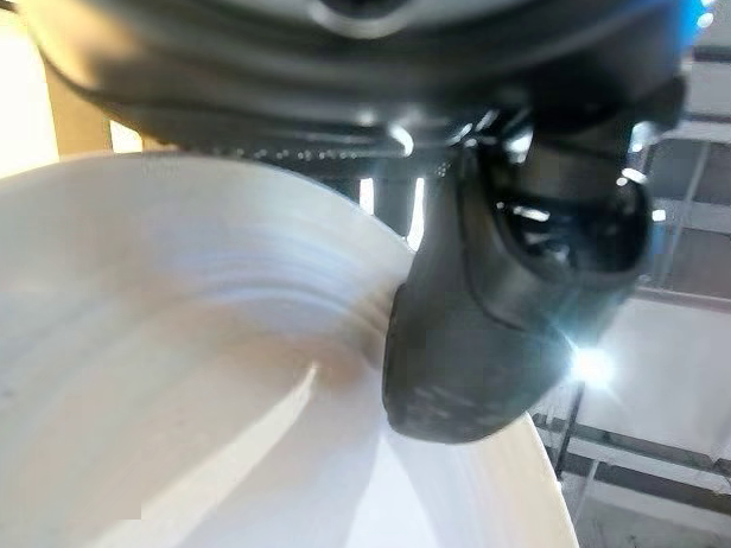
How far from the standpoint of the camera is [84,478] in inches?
3.38

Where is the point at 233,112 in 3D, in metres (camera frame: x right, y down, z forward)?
(-0.020, -0.024, 0.056)

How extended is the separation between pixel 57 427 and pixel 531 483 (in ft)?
0.413

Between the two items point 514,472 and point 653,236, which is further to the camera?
point 514,472

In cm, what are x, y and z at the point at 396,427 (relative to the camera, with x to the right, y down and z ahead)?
(0.8, 3.8, 8.7)

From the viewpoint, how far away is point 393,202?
0.102 metres

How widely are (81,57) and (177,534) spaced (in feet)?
0.343

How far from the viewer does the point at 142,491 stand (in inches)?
3.58

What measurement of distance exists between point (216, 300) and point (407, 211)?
0.058 metres

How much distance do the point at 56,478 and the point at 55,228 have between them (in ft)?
0.184

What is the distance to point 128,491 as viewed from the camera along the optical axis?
0.295 ft

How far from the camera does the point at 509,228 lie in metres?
0.054

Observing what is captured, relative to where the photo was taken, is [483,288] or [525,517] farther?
[525,517]

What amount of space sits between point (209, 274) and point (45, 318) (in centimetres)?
3.3

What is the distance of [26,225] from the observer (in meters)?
0.073

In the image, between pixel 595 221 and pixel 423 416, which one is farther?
pixel 423 416

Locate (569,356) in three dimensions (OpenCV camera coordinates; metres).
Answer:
(0.038, 0.015, 0.065)

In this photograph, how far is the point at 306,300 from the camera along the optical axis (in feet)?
0.323

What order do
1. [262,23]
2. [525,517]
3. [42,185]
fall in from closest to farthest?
[262,23]
[42,185]
[525,517]

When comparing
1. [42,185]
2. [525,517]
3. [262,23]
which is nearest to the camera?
[262,23]

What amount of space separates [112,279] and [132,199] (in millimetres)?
20

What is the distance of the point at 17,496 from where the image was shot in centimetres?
7.7

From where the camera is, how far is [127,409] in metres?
0.092
